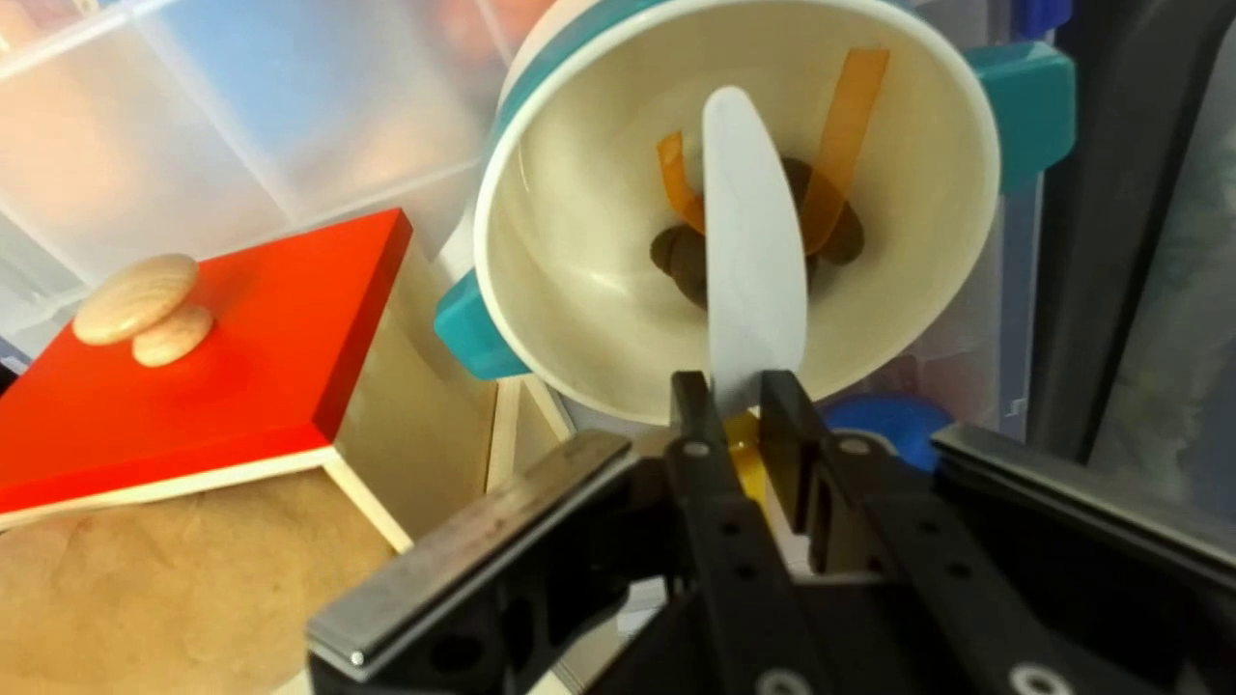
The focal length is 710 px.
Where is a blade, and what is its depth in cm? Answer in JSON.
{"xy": [757, 273], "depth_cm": 16.2}
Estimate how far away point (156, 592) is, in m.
0.159
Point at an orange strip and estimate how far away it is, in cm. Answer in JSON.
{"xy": [856, 93], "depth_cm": 18.2}
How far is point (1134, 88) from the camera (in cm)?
26.1
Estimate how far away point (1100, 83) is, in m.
0.261
